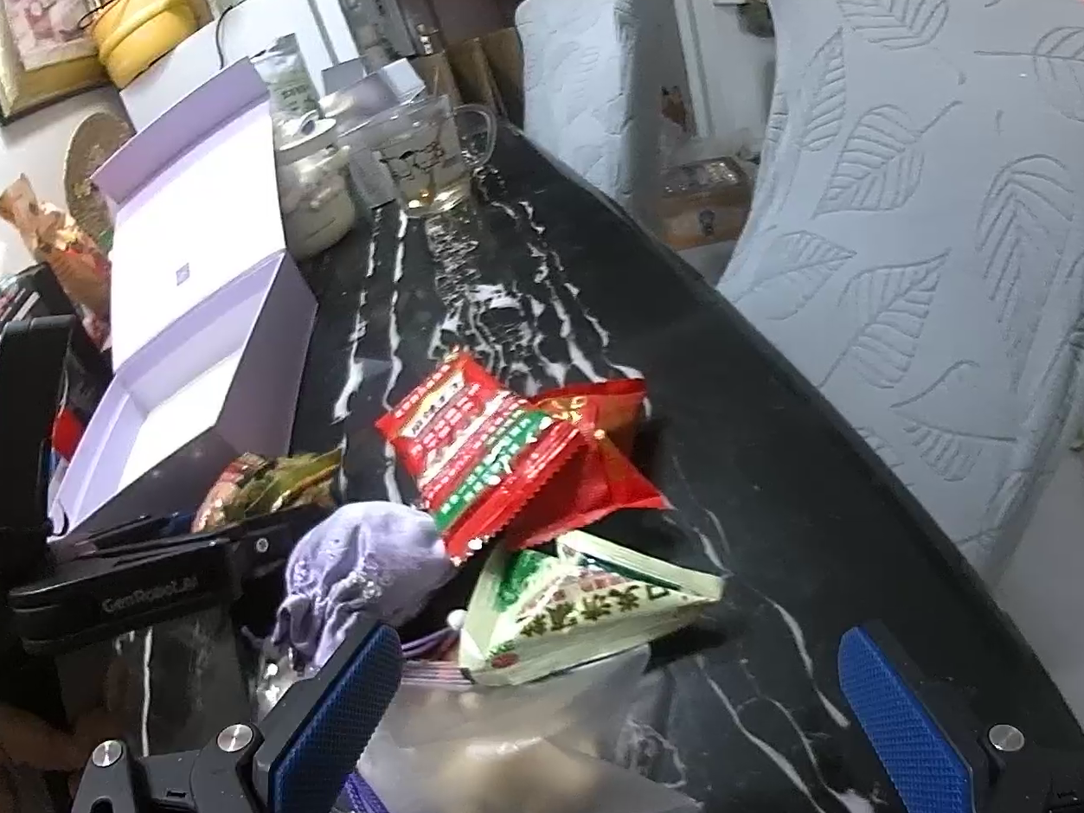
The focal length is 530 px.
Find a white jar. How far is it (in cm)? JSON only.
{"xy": [312, 178], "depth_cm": 39.9}
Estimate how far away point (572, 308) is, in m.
0.286
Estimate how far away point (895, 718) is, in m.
0.079
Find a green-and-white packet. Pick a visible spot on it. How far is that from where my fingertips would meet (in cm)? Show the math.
Where the fingertips would meet: pixel (625, 611), depth ≈ 12.9 cm
Green-and-white packet: pixel (580, 602), depth ≈ 14.3 cm
Forward = object depth - fingertip depth = 14.3 - 12.9 = 1.4 cm
Right of the fingertips ≈ -1.2 cm
Down from the fingertips ≈ 0.1 cm
Total distance = sqrt(forward^2 + right^2 + down^2) = sqrt(1.4^2 + (-1.2)^2 + 0.1^2) = 1.8 cm
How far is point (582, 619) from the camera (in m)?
0.142
